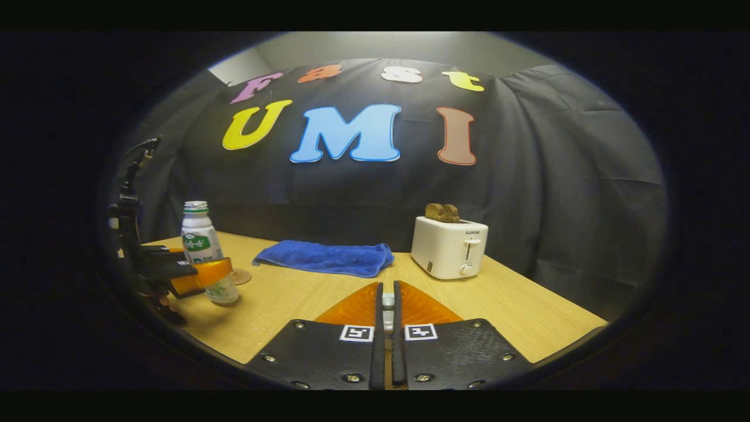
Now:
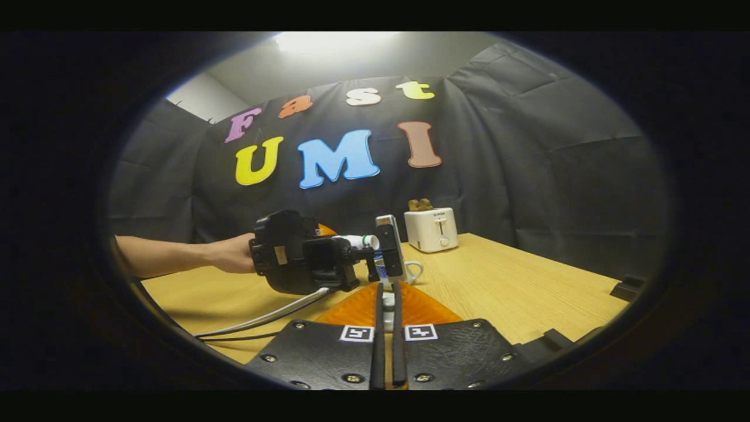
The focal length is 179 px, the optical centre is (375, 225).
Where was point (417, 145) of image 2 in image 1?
[453, 135]
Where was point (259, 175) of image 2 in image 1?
[248, 139]
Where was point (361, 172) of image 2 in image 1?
[374, 154]
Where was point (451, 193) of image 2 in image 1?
[476, 202]
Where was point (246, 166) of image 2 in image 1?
[239, 129]
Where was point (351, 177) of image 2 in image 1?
[359, 157]
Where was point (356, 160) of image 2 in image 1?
[372, 139]
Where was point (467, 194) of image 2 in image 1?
[494, 207]
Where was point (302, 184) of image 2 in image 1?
[294, 156]
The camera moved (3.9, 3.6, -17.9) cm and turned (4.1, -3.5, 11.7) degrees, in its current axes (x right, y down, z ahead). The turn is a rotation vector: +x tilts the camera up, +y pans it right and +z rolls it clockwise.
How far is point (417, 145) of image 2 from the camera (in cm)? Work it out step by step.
Match in image 1: (453, 135)
Lens distortion: too large to triangulate
Estimated depth ≈ 67.4 cm
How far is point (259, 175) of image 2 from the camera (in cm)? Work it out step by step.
Match in image 1: (248, 139)
Lens distortion: too large to triangulate
Estimated depth ≈ 70.8 cm
